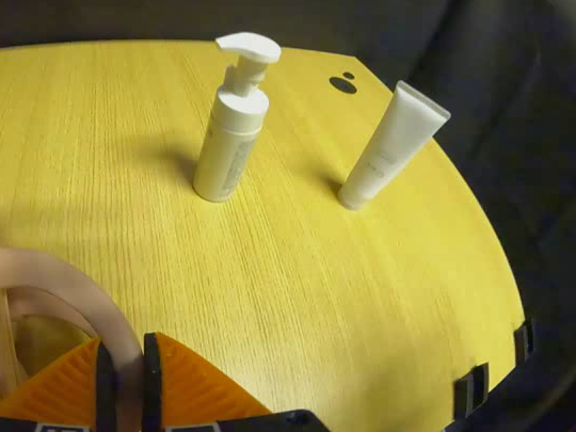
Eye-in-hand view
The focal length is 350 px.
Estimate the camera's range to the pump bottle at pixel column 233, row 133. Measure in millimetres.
287 mm
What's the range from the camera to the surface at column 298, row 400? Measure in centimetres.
29 cm
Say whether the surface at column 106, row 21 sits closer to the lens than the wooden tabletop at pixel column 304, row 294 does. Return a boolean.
false
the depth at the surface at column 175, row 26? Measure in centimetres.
49 cm
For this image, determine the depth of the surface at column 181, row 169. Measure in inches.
15 in
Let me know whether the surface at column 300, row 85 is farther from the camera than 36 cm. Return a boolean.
true
